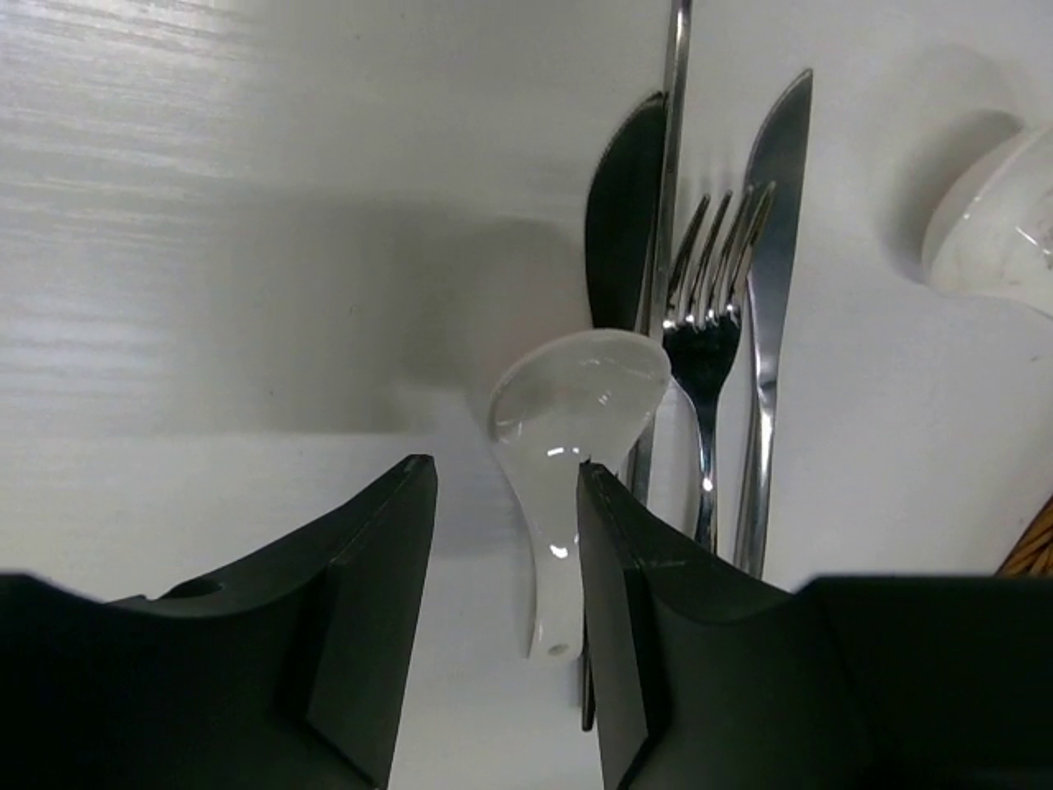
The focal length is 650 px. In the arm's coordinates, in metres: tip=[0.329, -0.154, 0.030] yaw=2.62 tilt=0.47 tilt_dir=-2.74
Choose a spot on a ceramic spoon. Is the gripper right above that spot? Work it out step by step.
Ceramic spoon: at (576, 402)
Going straight down, the gripper lands at: (490, 451)
Offset right in the picture ~ 0.019 m
Offset up in the picture ~ 0.015 m
Picture right, in the arm's axes = (cos(yaw), sin(yaw)) = (cos(2.62), sin(2.62)) = (-0.867, 0.498)
Picture up, in the arm's axes = (-sin(yaw), cos(yaw)) = (-0.498, -0.867)
Move = offset right * picture right + offset up * picture up = 0.019 * (-0.867, 0.498) + 0.015 * (-0.498, -0.867) = (-0.024, -0.004) m
Goal = tip + move = (0.329, -0.154) + (-0.024, -0.004) = (0.305, -0.158) m
Distance to move = sqrt((-0.024)**2 + (-0.004)**2) = 0.024 m
Lined up (within 0.02 m)? 0.024 >= 0.02, so no
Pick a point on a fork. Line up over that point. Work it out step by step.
Fork: at (708, 283)
Going straight down, the gripper lands at: (490, 451)
Offset right in the picture ~ 0.057 m
Offset up in the picture ~ 0.035 m
Picture right, in the arm's axes = (cos(yaw), sin(yaw)) = (cos(2.62), sin(2.62)) = (-0.867, 0.498)
Picture up, in the arm's axes = (-sin(yaw), cos(yaw)) = (-0.498, -0.867)
Move = offset right * picture right + offset up * picture up = 0.057 * (-0.867, 0.498) + 0.035 * (-0.498, -0.867) = (-0.067, -0.002) m
Goal = tip + move = (0.329, -0.154) + (-0.067, -0.002) = (0.262, -0.156) m
Distance to move = sqrt((-0.067)**2 + (-0.002)**2) = 0.067 m
Lined up already (within 0.02 m)? 0.067 >= 0.02, so no
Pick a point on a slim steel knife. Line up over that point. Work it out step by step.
Slim steel knife: at (780, 148)
Going straight down, the gripper lands at: (490, 451)
Offset right in the picture ~ 0.070 m
Offset up in the picture ~ 0.067 m
Picture right, in the arm's axes = (cos(yaw), sin(yaw)) = (cos(2.62), sin(2.62)) = (-0.867, 0.498)
Picture up, in the arm's axes = (-sin(yaw), cos(yaw)) = (-0.498, -0.867)
Move = offset right * picture right + offset up * picture up = 0.070 * (-0.867, 0.498) + 0.067 * (-0.498, -0.867) = (-0.094, -0.023) m
Goal = tip + move = (0.329, -0.154) + (-0.094, -0.023) = (0.235, -0.177) m
Distance to move = sqrt((-0.094)**2 + (-0.023)**2) = 0.097 m
Lined up already (within 0.02 m)? 0.097 >= 0.02, so no
